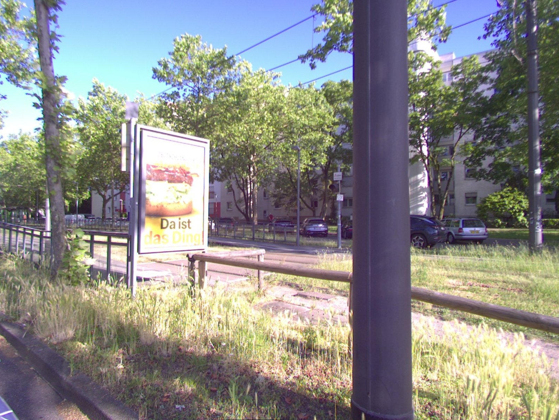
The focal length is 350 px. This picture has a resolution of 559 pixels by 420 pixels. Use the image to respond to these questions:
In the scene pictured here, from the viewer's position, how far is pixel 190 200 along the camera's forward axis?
5.91 m

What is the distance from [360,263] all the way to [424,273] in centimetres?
271

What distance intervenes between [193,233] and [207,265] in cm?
392

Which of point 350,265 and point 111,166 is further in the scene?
point 111,166

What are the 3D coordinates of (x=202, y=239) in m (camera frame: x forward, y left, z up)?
(6.09, 1.38, -0.51)

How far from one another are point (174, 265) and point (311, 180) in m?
38.0

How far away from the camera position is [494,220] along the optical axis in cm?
3829

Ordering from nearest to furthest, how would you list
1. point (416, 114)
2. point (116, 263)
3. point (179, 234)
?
point (416, 114) < point (179, 234) < point (116, 263)

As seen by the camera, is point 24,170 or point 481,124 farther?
point 24,170

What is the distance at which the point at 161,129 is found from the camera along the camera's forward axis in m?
5.53

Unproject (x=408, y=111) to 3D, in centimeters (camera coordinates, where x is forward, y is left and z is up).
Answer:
(197, -70, 53)

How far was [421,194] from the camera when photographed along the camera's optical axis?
3835 centimetres

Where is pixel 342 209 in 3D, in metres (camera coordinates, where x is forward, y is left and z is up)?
(47.36, -8.35, 0.08)

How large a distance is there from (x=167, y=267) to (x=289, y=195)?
36.7 metres

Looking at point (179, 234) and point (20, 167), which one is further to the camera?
point (20, 167)

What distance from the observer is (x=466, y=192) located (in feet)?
130

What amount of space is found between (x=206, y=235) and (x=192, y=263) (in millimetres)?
4210

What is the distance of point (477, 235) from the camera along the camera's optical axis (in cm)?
1974

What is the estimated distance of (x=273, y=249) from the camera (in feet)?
50.6

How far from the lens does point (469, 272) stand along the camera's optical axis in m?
8.87

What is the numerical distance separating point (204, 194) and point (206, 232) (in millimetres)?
667

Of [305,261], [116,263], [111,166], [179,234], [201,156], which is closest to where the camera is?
[179,234]

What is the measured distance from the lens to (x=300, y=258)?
40.0 ft
